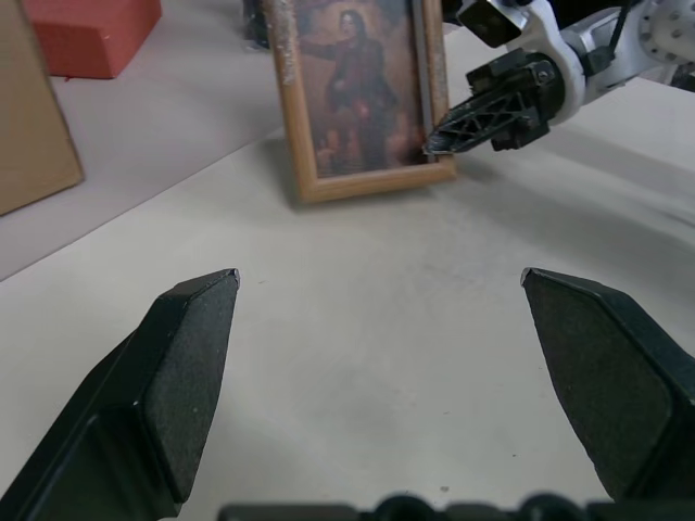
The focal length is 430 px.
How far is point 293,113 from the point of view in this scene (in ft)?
0.897

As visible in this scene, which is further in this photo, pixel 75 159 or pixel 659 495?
pixel 75 159

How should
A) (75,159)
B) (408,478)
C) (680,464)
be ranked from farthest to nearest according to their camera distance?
(75,159), (408,478), (680,464)

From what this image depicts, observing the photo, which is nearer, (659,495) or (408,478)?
(659,495)

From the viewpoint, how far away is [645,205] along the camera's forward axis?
34.3 centimetres

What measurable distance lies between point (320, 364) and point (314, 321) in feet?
0.086

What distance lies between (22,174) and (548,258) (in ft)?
1.086

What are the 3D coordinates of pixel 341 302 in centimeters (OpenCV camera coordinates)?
(-0.3, 2.3, 24.1)

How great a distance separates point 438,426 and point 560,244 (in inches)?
6.78

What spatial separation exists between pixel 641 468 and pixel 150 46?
564mm

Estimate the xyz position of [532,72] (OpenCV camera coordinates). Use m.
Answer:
(0.122, -0.125, 0.279)

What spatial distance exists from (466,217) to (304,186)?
0.389 feet

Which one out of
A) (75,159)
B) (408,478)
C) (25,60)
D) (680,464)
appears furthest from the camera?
(75,159)

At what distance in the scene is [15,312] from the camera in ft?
0.703

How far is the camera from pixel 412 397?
0.667 feet

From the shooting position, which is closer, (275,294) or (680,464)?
(680,464)

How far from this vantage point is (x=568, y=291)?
84mm

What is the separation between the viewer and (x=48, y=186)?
0.262 meters

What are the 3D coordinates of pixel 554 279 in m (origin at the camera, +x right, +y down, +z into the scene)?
(0.044, 0.004, 0.090)

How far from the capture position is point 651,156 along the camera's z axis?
1.317ft

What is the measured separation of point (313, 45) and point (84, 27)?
9.00 inches

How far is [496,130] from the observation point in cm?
30.0

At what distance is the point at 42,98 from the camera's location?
0.241 meters
